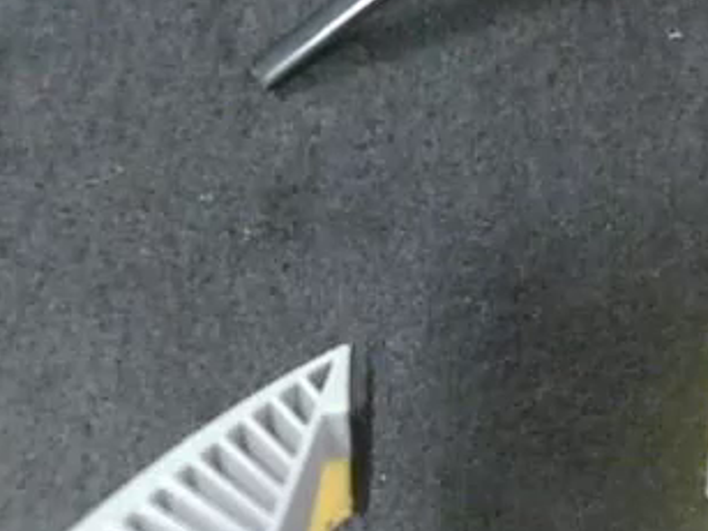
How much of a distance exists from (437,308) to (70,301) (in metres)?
0.054

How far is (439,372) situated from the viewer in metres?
0.152

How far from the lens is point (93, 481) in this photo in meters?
0.158

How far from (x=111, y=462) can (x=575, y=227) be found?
0.249 feet

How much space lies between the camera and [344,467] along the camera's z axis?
11.4cm

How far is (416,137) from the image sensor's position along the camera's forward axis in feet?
0.501

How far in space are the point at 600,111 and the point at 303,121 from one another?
44mm

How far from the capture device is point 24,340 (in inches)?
6.27

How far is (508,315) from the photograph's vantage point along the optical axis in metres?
0.151

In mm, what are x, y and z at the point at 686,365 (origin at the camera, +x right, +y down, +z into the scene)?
(47, 14, 148)

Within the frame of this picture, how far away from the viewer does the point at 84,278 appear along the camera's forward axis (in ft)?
0.520

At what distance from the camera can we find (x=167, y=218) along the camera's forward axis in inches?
6.18

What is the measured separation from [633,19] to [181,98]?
6.8 centimetres

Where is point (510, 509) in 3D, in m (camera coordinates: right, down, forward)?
(0.022, 0.035, 0.150)

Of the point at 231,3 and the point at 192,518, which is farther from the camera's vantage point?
the point at 231,3

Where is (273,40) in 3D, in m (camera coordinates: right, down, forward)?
(-0.012, -0.034, 0.156)

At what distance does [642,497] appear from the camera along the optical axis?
0.487 feet

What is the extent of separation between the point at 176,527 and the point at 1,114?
0.287 ft

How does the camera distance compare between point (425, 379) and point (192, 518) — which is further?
point (425, 379)

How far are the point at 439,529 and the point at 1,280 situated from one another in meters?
0.074
